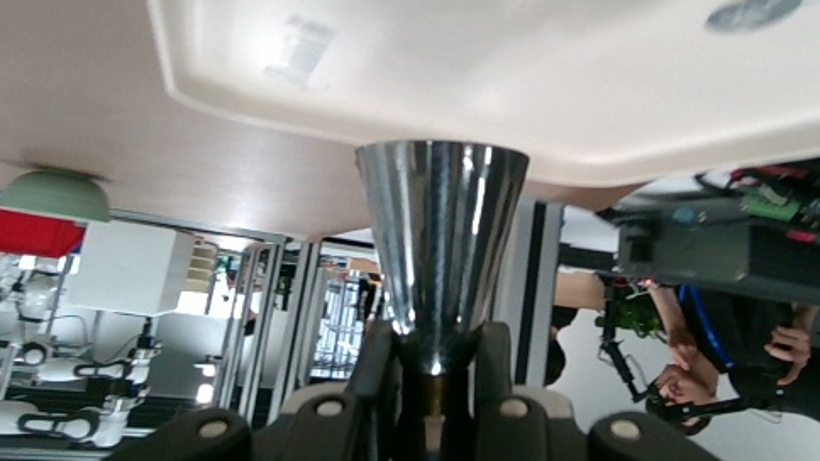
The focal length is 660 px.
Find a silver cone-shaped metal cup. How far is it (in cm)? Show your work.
Location: (441, 195)
Opposite edges: (443, 141), (443, 373)
Apparent size = 373 - 141 = 232 px
Actual size ≈ 4.9 cm
Depth = focal length × actual size / apparent size = 660 × 4.9 / 232 = 13.9 cm
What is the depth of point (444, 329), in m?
0.139
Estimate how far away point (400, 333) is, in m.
0.143
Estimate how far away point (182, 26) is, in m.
0.219
